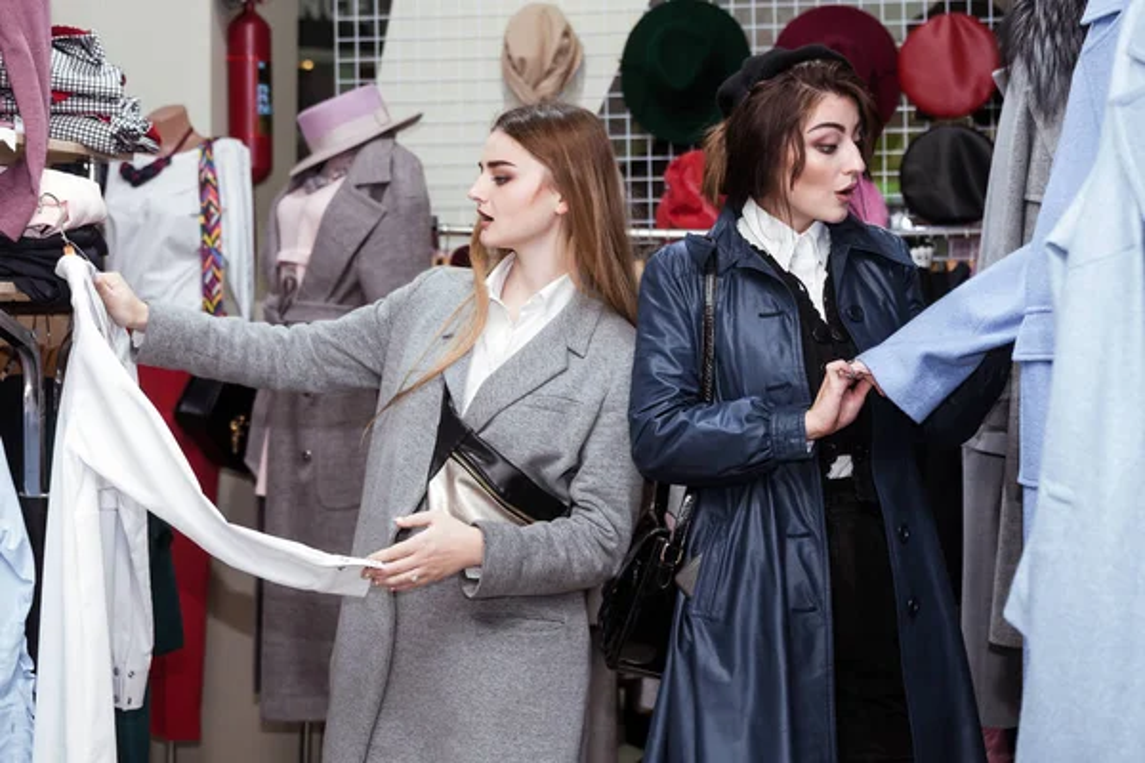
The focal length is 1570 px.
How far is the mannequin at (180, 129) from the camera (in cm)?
439.8
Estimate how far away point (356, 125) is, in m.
4.426
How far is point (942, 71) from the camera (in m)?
4.520
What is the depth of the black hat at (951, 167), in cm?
431.6
